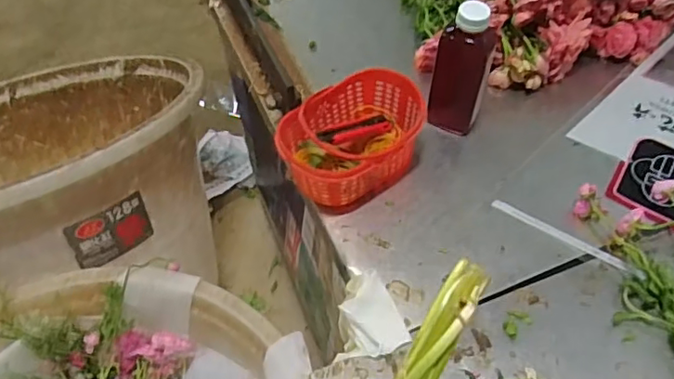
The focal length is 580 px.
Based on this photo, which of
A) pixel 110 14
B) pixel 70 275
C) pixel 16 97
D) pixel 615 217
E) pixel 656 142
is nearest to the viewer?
pixel 615 217

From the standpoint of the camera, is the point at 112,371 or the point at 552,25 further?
the point at 112,371

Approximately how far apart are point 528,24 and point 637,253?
1.281ft

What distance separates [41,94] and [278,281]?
30.38 inches

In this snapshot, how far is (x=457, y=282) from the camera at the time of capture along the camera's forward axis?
31.5 cm

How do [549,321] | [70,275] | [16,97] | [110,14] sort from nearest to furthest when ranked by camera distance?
1. [549,321]
2. [70,275]
3. [16,97]
4. [110,14]

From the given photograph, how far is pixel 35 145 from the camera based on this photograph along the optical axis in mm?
1481

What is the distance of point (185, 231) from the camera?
3.841 feet

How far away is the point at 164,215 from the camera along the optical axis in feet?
3.59

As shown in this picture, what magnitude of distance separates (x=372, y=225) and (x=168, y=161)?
18.96 inches

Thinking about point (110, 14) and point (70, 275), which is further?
point (110, 14)

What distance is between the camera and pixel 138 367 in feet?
3.45

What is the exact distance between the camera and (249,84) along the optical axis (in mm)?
924

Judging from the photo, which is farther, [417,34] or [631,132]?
[417,34]

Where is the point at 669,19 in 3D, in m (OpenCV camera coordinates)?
(0.532, -0.271, 0.928)

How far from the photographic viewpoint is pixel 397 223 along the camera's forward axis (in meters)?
0.76

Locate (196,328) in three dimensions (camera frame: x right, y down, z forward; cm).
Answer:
(-23.4, 23.1, 96.7)

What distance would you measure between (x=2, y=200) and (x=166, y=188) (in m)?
0.29

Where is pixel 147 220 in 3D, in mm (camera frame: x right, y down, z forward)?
(-345, 56, 1055)

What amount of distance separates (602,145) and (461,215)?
9.73 inches

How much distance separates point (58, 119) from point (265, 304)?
0.72 meters

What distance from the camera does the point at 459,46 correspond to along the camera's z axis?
764 millimetres

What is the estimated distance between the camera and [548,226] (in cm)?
76.2
